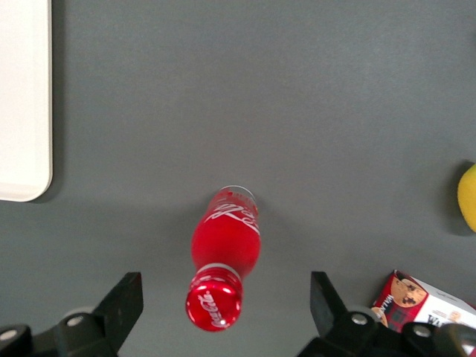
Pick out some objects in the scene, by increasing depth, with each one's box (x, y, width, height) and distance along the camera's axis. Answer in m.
red coca-cola bottle: [186, 186, 74, 146], 0.189 m
white tray: [0, 0, 52, 202], 0.300 m

